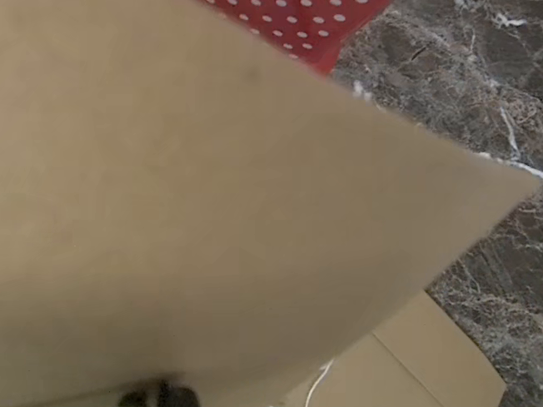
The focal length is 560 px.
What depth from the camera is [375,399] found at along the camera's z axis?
1.445 feet

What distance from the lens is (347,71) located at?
1.481ft

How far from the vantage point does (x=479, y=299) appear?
0.479m

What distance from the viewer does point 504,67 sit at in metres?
0.499

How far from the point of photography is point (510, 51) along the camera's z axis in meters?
0.502

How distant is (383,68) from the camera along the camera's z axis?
1.513 feet
